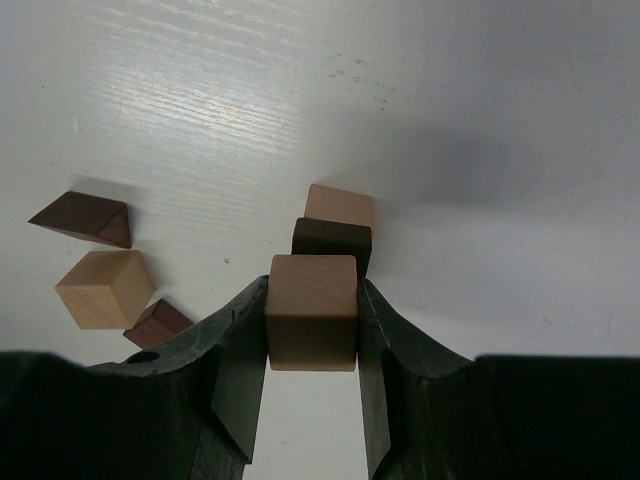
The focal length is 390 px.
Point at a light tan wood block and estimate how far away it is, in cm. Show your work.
Pixel: (105, 292)
Edge pixels: (105, 252), (105, 328)
Apparent span = 328 − 252 = 76 px
Actual span ≈ 3.9 cm
Depth = focal length × actual span ÷ apparent span = 390 × 3.9 ÷ 76 = 20.0 cm
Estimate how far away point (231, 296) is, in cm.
22.3
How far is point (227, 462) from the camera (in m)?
0.085
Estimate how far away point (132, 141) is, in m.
0.174
